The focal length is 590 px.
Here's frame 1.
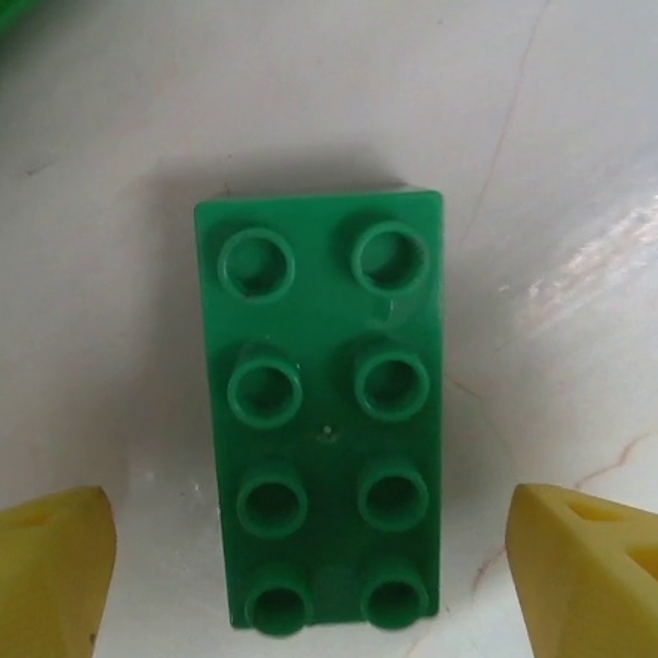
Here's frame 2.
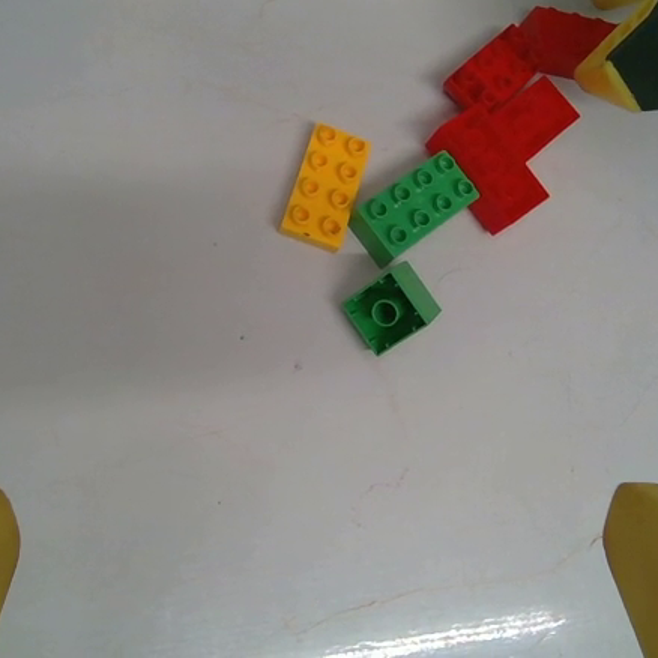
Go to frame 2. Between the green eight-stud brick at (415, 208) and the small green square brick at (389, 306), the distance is 54 mm.
